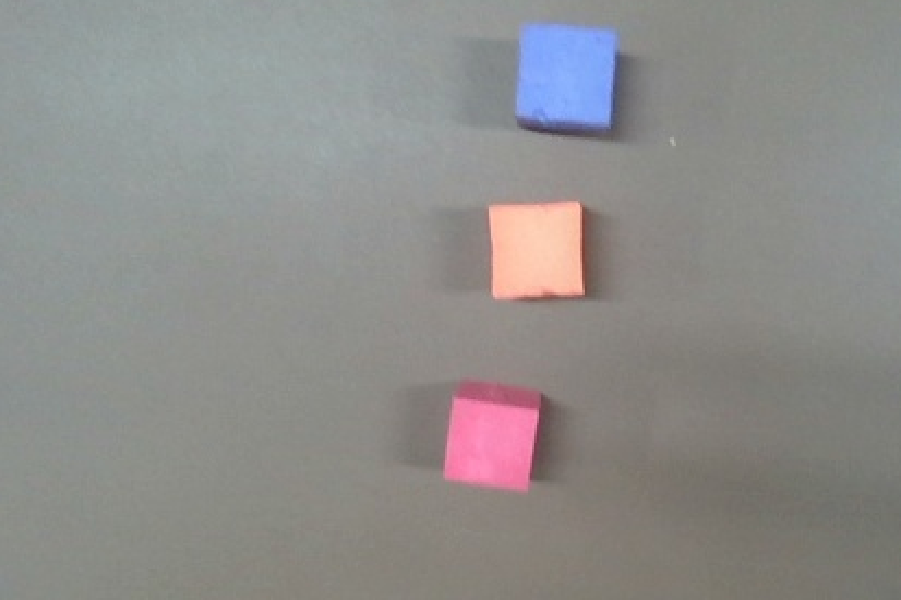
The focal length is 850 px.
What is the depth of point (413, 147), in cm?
60.4
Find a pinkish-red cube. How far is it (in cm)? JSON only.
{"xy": [496, 437], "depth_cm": 58.7}
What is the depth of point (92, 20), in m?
0.58
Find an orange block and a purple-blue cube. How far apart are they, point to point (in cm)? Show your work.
Orange block: pixel (539, 249), depth ≈ 56.0 cm
Purple-blue cube: pixel (570, 75), depth ≈ 54.2 cm
Difference in the image plane ≈ 11.2 cm
Depth difference = 56.0 - 54.2 = 1.8 cm
Total distance = sqrt(difference in the image plane^2 + depth difference^2) = sqrt(11.2^2 + 1.8^2) = 11.3 cm
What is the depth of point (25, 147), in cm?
60.0
